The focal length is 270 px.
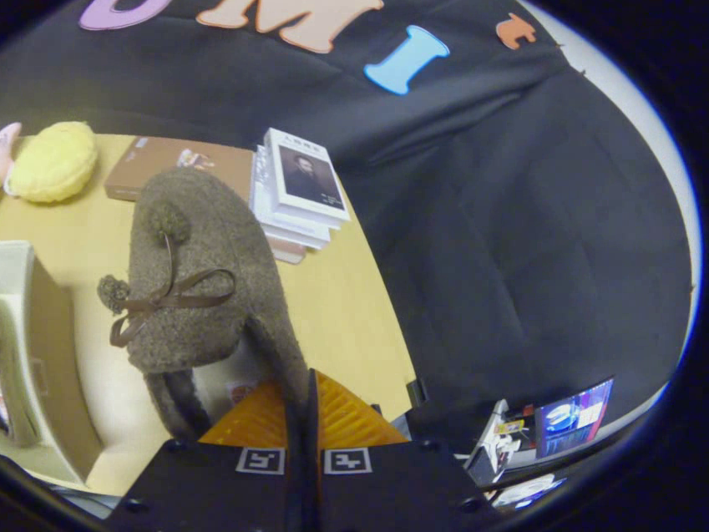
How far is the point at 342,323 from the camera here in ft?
1.803

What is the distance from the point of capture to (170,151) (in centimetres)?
40.6

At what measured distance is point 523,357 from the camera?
2.647 ft

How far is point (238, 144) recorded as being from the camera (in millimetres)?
719

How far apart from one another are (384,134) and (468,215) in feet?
1.456

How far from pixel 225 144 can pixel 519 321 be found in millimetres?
1178

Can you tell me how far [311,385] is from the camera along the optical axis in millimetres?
121

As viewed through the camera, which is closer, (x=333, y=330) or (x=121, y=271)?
(x=121, y=271)

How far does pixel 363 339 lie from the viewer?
1.849 ft

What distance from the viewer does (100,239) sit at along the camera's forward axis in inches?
11.49

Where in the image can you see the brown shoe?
(201,285)

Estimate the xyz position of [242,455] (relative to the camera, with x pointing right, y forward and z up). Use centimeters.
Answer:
(-3.0, 5.7, -6.5)

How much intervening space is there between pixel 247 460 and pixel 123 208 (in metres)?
0.500

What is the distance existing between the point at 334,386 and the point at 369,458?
65mm

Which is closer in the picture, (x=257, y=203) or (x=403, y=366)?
(x=257, y=203)

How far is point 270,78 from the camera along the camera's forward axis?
1.734 feet

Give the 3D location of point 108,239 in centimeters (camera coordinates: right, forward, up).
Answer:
(-38.4, 30.3, 5.3)

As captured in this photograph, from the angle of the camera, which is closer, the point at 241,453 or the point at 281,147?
the point at 241,453
